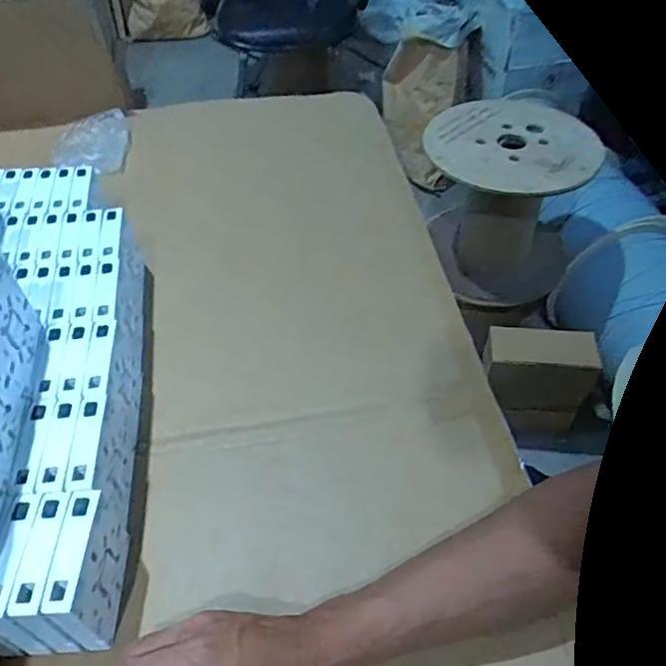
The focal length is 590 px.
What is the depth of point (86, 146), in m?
0.850
